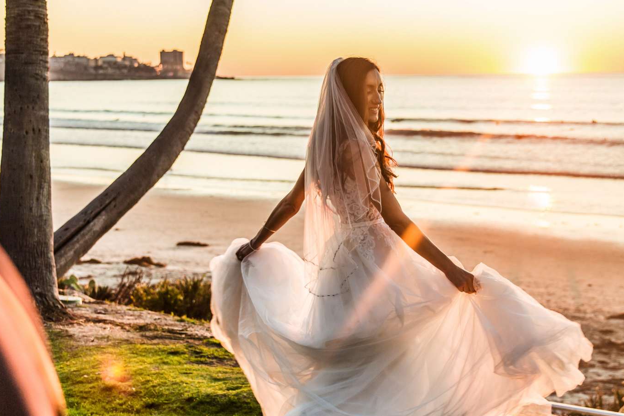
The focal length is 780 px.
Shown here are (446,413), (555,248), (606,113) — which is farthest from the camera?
(606,113)

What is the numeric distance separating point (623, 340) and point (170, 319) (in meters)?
5.47

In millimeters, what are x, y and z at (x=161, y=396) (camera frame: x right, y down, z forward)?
(-1268, 1586, 6506)

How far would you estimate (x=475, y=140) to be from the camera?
130ft

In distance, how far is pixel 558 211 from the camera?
65.8ft

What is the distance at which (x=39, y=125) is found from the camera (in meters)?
7.42

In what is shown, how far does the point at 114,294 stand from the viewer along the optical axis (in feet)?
35.0

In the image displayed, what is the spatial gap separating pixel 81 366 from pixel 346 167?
11.8ft

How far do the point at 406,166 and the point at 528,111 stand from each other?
3601 centimetres

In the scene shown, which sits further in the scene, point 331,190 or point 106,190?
point 106,190

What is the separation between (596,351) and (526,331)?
5207 millimetres

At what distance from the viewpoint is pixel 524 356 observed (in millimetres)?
4417

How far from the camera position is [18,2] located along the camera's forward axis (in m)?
7.25

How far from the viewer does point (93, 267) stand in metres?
12.9

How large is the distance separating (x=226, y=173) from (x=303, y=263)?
22.8m

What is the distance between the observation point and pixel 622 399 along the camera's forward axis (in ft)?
24.4

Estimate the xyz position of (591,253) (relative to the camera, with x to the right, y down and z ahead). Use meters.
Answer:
(5.23, 0.85, 14.80)

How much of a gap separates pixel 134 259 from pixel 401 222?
942 cm

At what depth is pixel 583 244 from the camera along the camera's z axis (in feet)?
51.6

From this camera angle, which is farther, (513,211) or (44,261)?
(513,211)

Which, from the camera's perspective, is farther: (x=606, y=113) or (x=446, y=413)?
(x=606, y=113)

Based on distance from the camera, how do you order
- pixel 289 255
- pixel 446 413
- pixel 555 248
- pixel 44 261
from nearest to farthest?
pixel 446 413
pixel 289 255
pixel 44 261
pixel 555 248

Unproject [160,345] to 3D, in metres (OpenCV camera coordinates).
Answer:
(-1.54, 1.40, 7.85)
